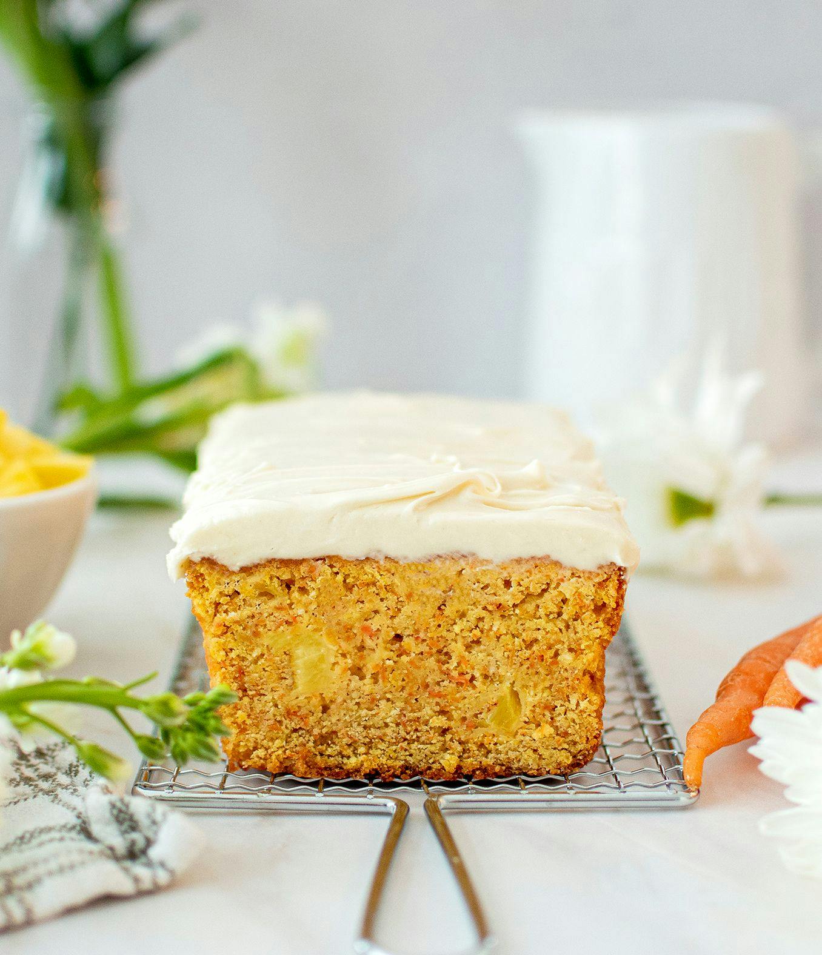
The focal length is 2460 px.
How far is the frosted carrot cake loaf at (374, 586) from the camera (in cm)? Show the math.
Opposite edges: (167, 563), (637, 563)
Physical size ≈ 11.9 cm
Size in pixels = 637 - 167 = 470 px
Distance from the camera = focal length * physical size / size in pixels = 2460 * 11.9 / 470 = 62.3 cm
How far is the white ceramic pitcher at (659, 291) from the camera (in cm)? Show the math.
Opposite edges: (752, 105), (752, 439)
Physical size ≈ 12.5 cm
Size in pixels = 439 - 105 = 334 px
Distance from the camera = focal length * physical size / size in pixels = 2460 * 12.5 / 334 = 92.1 cm
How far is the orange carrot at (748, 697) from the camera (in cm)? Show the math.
Opposite edges: (811, 619), (695, 789)
Physical size ≈ 5.4 cm
Size in pixels = sqrt((811 - 695)^2 + (789 - 619)^2) = 206 px
Distance from the camera = focal length * physical size / size in pixels = 2460 * 5.4 / 206 = 64.5 cm
